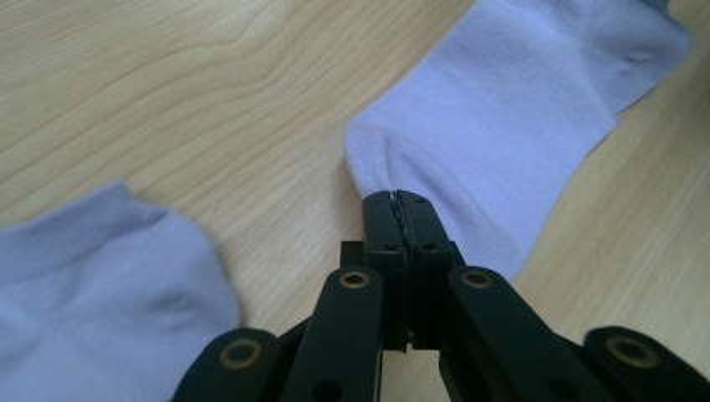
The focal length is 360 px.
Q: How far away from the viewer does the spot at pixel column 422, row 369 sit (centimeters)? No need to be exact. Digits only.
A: 12
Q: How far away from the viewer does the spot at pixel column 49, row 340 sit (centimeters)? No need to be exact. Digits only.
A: 11
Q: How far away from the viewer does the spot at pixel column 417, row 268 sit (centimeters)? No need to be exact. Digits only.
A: 8
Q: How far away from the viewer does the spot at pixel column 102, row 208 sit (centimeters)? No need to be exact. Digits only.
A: 12
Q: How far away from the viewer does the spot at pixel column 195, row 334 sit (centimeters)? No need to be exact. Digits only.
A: 11
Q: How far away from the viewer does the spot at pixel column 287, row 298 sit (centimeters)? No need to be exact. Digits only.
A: 13
